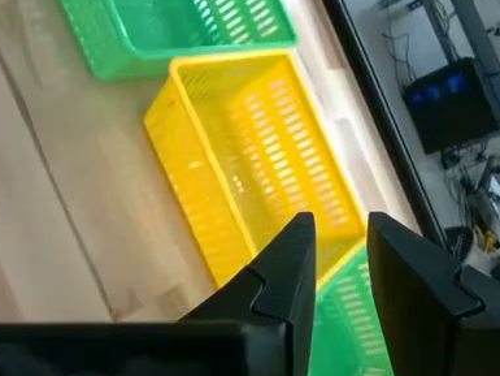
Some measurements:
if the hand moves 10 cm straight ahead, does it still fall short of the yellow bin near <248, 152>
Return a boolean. true
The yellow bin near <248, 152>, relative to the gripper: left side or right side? left
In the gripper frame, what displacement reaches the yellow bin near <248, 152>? 6.0 cm to the left; 5.3 cm down; 21.1 cm forward
